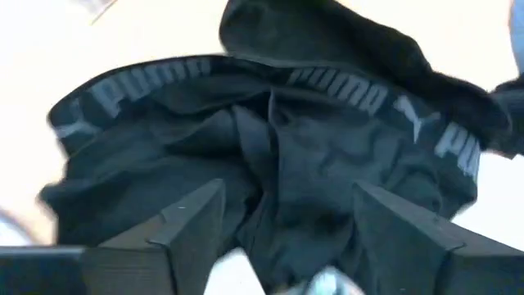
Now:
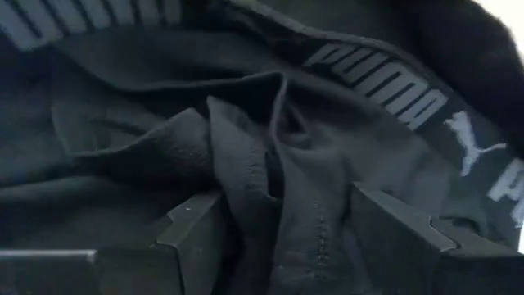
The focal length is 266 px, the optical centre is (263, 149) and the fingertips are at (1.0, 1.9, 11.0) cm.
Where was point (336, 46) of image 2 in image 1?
[300, 70]
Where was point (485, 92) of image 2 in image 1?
[419, 84]
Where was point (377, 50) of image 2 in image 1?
[327, 67]
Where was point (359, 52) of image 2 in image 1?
[317, 71]
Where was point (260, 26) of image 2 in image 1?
[255, 67]
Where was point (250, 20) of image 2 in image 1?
[249, 64]
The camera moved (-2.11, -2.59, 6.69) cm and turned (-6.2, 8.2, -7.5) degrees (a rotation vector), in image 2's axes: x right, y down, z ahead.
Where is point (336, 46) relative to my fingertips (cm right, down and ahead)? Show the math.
In image 1: (300, 70)
Lens distortion: small
Corrected for the turn = (300, 70) rotated by (6.2, -8.2, 7.5) degrees = (275, 42)
Disparity in x = 275 - 336 = -61 px
Pixels from centre = 275 - 263 = 12 px
Depth = (focal length * move right - pixels from centre * move ahead) / disparity = (266 * (-2.11) - 12 * 6.69) / (-61) = (-561.26 - 80.28) / (-61) = -641.54 / (-61) = 10.5 cm
Right of the camera = (x - centre x) * depth / focal length = (336 - 263) * 10.5 / 266 = 2.9 cm
Down from the camera = (y - centre y) * depth / focal length = (46 - 149) * 10.5 / 266 = -4.1 cm
Offset = (right, down, depth) - fingertips = (2.9, -4.1, 10.5) - (1.0, 1.9, 11.0) = (1.9, -6.0, -0.5) cm
Would closing now pinch that exact spot? no
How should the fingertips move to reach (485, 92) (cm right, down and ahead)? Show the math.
In image 1: (419, 84)
Lens distortion: small
Corrected for the turn = (419, 84) rotated by (6.2, -8.2, 7.5) degrees = (383, 76)
Disparity in x = 383 - 485 = -102 px
Pixels from centre = 383 - 263 = 120 px
Depth = (focal length * move right - pixels from centre * move ahead) / disparity = (266 * (-2.11) - 120 * 6.69) / (-102) = (-561.26 - 802.8) / (-102) = -1364.06 / (-102) = 13.4 cm
Right of the camera = (x - centre x) * depth / focal length = (485 - 263) * 13.4 / 266 = 11.2 cm
Down from the camera = (y - centre y) * depth / focal length = (92 - 149) * 13.4 / 266 = -2.9 cm
Offset = (right, down, depth) - fingertips = (11.2, -2.9, 13.4) - (1.0, 1.9, 11.0) = (10.2, -4.8, 2.4) cm
Would closing now pinch that exact spot? no
